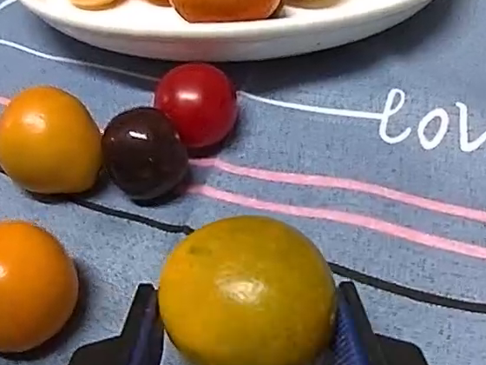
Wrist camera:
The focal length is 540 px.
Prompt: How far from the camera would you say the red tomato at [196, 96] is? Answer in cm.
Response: 18.7

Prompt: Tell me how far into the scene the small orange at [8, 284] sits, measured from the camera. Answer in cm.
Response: 12.9

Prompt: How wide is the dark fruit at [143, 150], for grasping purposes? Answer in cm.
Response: 2.7

